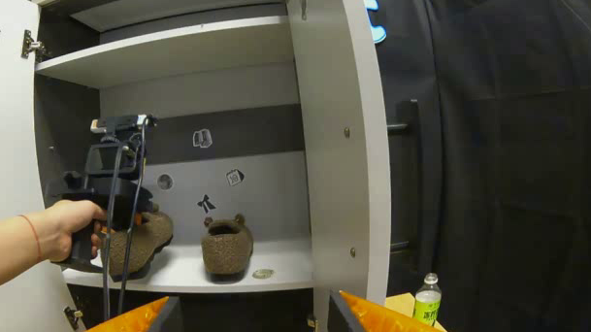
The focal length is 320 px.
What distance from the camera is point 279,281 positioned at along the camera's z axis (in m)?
0.455

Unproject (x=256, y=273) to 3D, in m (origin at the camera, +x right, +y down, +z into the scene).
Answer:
(-0.060, 0.203, 0.488)

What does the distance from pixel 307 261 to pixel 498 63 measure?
34.99 inches

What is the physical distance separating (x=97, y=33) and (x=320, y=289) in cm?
81.7

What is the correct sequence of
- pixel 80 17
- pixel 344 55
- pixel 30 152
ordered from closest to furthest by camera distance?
pixel 344 55
pixel 30 152
pixel 80 17

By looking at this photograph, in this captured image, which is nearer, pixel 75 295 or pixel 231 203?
pixel 75 295

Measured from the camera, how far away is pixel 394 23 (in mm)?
1067

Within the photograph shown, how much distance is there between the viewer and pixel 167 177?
2.317 feet

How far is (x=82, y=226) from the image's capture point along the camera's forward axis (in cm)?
27.3

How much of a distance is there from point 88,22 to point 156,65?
0.244 meters

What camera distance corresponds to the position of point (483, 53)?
852 millimetres

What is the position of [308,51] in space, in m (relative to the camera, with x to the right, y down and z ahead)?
(0.017, -0.140, 0.318)

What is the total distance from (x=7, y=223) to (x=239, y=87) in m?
0.601

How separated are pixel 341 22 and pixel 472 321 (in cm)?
123.6

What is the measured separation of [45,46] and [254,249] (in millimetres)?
630

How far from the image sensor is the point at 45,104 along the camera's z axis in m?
0.436

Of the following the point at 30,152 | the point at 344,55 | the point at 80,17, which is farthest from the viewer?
the point at 80,17

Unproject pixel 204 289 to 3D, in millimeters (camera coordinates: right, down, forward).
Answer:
(-138, 223, 441)

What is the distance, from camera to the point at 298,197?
73.8cm

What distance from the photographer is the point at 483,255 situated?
910mm

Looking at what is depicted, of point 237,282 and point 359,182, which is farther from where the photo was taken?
point 237,282

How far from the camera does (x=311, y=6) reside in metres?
0.259
